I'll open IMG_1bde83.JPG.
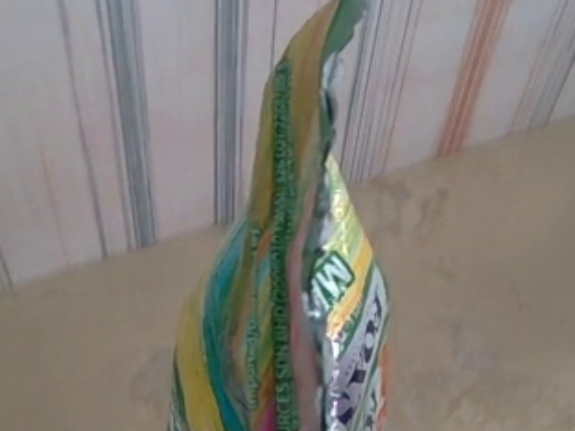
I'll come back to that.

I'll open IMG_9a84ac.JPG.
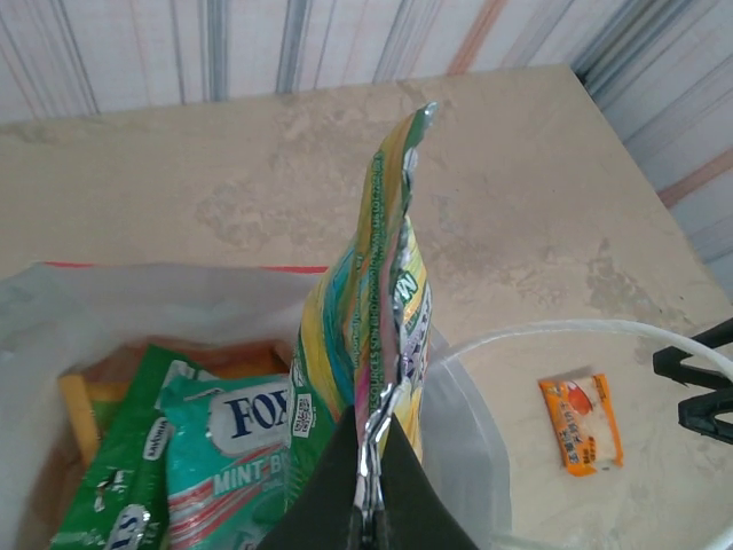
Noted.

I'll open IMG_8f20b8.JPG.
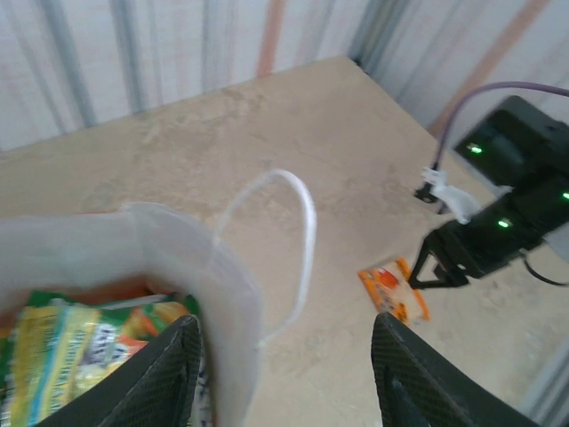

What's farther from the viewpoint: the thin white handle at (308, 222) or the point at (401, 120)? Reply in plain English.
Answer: Of the thin white handle at (308, 222) and the point at (401, 120), the camera is farther from the point at (401, 120).
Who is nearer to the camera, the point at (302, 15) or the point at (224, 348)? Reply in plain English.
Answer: For the point at (302, 15) versus the point at (224, 348), closer to the camera is the point at (224, 348).
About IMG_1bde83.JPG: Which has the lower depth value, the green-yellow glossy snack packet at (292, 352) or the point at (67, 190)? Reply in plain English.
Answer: Between the green-yellow glossy snack packet at (292, 352) and the point at (67, 190), the one that comes first in depth is the green-yellow glossy snack packet at (292, 352).
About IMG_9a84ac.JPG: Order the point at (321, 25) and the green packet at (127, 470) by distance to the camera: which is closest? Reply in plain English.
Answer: Of the point at (321, 25) and the green packet at (127, 470), the one in front from the camera's view is the green packet at (127, 470).
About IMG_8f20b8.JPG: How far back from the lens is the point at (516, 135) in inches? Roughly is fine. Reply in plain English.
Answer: Seen from the camera, the point at (516, 135) lies at a depth of 12 inches.
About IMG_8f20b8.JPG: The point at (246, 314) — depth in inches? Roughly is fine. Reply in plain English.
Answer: The camera sees the point at (246, 314) at a depth of 9 inches.
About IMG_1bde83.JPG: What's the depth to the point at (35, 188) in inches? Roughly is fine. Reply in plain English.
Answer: Looking through the camera, the point at (35, 188) is about 23 inches away.
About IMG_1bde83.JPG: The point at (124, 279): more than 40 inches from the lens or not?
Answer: no
